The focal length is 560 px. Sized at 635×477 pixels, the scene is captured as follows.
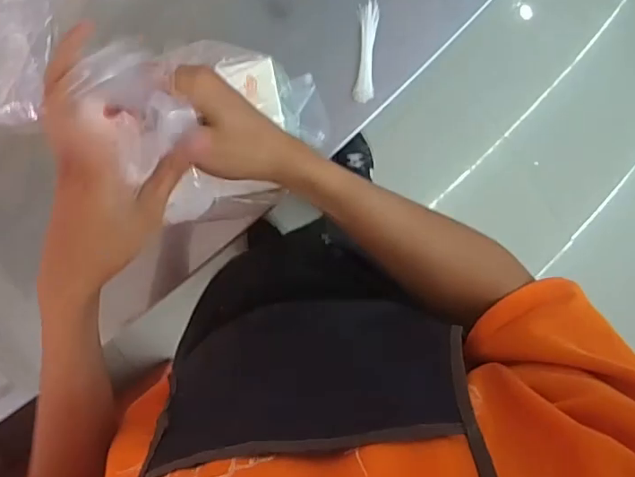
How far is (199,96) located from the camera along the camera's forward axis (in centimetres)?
35.5

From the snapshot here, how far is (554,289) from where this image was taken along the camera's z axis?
0.398 meters

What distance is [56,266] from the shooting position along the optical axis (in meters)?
0.322

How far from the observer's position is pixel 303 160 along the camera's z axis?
385 mm

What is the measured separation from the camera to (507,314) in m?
0.384

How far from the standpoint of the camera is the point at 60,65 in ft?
0.980
